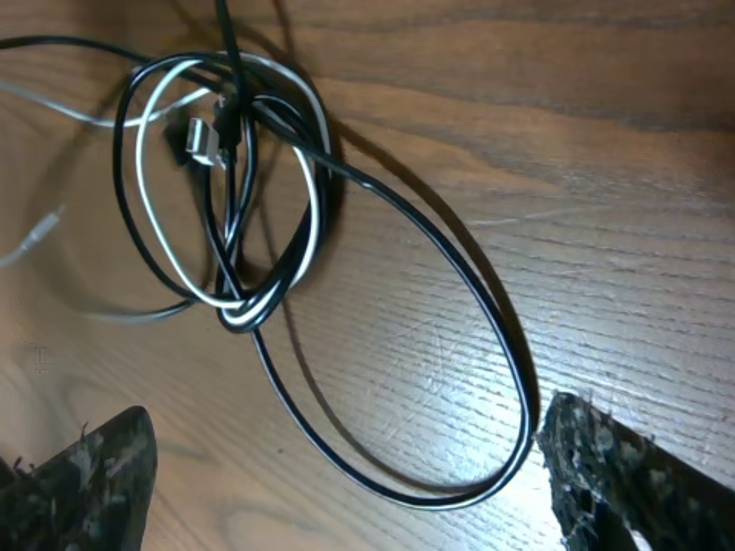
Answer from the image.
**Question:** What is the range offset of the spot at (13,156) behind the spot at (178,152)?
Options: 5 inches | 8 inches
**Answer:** 5 inches

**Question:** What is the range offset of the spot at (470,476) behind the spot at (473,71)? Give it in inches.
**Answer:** 1 inch

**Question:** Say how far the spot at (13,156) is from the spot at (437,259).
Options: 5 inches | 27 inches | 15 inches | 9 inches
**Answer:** 15 inches

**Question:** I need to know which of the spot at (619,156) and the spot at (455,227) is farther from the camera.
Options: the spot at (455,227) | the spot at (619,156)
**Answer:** the spot at (455,227)

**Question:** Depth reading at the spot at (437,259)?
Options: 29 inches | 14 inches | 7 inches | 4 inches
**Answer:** 7 inches

